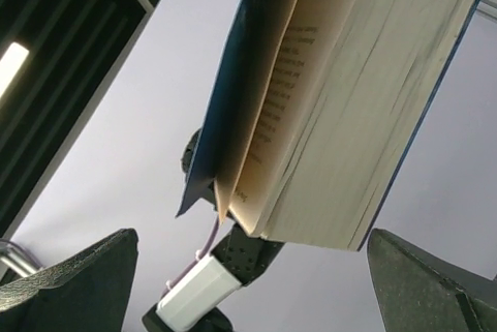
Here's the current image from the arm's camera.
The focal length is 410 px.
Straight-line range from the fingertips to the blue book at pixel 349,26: 80 millimetres.
